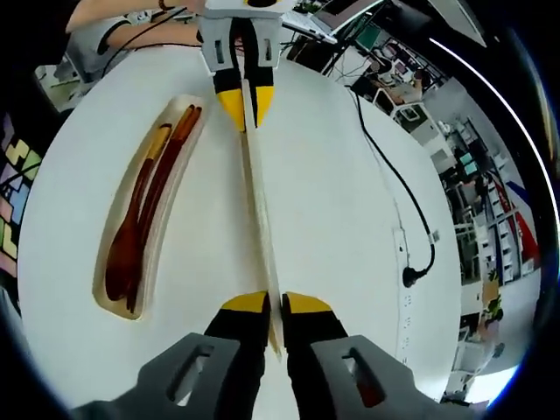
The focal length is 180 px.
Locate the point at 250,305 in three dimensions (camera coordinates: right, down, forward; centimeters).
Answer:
(-1.4, 5.0, 8.6)

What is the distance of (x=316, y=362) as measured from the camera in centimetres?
4.5

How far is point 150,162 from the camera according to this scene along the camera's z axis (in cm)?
14.3

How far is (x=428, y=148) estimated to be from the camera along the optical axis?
2.068m

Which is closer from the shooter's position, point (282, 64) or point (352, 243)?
point (352, 243)

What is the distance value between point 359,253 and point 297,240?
9.5 cm

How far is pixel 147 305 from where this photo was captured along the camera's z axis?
11.1 centimetres

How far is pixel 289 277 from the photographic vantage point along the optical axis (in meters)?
0.173

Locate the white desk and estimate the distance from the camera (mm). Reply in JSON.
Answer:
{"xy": [341, 220], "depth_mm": 229}

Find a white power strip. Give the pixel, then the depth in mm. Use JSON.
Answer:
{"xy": [404, 262], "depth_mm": 259}

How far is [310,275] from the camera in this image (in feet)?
0.599

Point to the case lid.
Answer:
[260,201]

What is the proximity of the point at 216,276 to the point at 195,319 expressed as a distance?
0.147 ft

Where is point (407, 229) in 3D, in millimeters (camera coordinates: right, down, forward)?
(254, 39, 297)

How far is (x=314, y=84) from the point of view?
362mm

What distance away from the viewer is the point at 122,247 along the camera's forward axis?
0.354ft

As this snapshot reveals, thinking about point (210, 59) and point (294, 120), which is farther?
point (294, 120)

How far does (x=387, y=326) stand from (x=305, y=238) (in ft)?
0.641

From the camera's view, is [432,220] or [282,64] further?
[432,220]

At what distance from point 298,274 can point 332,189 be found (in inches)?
4.91
